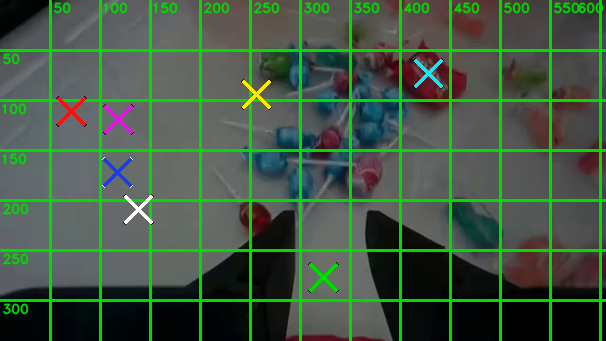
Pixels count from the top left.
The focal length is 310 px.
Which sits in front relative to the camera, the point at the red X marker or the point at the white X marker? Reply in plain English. Of the point at the red X marker and the point at the white X marker, the shallower in depth is the point at the white X marker.
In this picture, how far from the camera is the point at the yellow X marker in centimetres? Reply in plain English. The camera depth at the point at the yellow X marker is 29.9 centimetres.
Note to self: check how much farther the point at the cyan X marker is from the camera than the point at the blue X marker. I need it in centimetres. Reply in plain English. The additional distance from the camera to the point at the cyan X marker, beyond the point at the blue X marker, is 7.4 centimetres.
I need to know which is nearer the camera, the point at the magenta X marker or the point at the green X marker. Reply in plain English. In the depth comparison of the point at the magenta X marker and the point at the green X marker, the closer one is the point at the green X marker.
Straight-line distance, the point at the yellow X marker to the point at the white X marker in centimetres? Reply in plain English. Straight-line distance, the point at the yellow X marker to the point at the white X marker: 14.8 centimetres.
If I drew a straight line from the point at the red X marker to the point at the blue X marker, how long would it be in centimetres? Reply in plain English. Taking depth into account, the point at the red X marker and the point at the blue X marker are 8.6 centimetres apart.
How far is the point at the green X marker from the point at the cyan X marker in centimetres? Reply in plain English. The actual distance between the point at the green X marker and the point at the cyan X marker is close to 23.4 centimetres.
